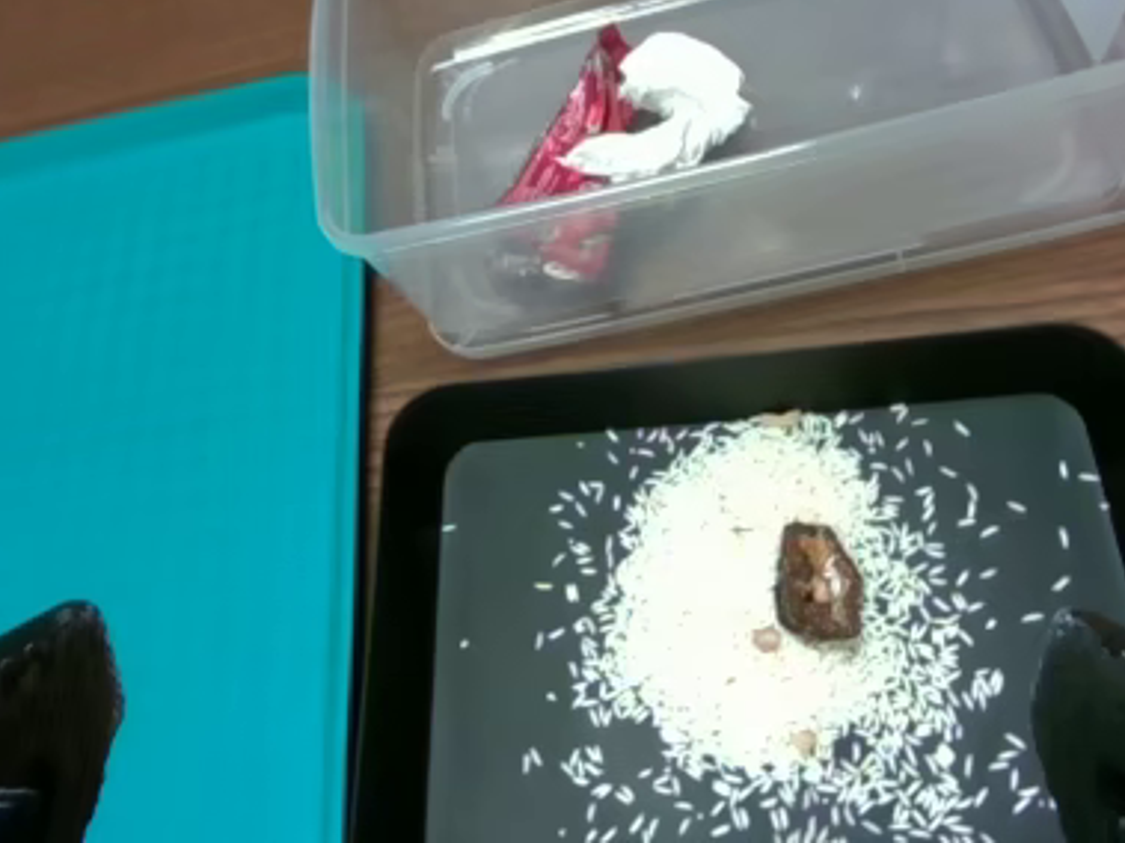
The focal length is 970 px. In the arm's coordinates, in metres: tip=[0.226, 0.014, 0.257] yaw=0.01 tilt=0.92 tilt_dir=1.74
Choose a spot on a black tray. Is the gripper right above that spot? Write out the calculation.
Black tray: pixel (1064, 363)
Where the gripper would land: (733, 762)
Gap right in the image ~ 0.129 m
Gap up in the image ~ 0.130 m
Image right, in the arm's axes = (cos(yaw), sin(yaw)) = (cos(0.01), sin(0.01)) = (1.000, 0.010)
Image up, in the arm's axes = (-sin(yaw), cos(yaw)) = (-0.010, 1.000)
Move = gap right * image right + gap up * image up = 0.129 * (1.000, 0.010) + 0.130 * (-0.010, 1.000) = (0.128, 0.131) m
New position = tip + move = (0.226, 0.014) + (0.128, 0.131) = (0.354, 0.145) m
Length of the move = sqrt(0.128**2 + 0.131**2) = 0.183 m
Lined up (within 0.02 m)? 0.183 >= 0.02, so no
